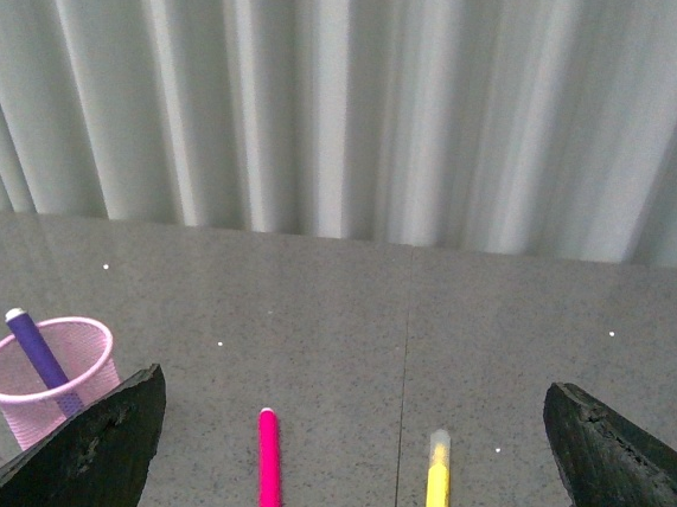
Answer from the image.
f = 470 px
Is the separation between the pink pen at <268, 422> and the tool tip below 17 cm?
nope
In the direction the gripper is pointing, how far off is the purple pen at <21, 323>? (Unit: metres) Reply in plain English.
Ignoring sideways offset, the purple pen at <21, 323> is ahead of the fingertips along the gripper's pointing direction by 0.180 m.
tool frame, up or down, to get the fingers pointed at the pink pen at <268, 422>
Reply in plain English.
For pointing at the pink pen at <268, 422>, the required vertical shift in the gripper's frame is down.
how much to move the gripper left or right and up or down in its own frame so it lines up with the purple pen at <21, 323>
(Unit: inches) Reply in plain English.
To line the gripper up with the purple pen at <21, 323> in its own frame, it should move 8.1 in left and 4.3 in down.
